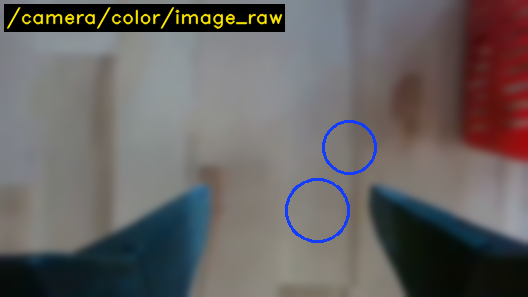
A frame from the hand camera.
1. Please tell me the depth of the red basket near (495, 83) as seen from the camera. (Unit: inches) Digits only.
4.5
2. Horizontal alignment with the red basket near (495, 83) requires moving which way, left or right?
right
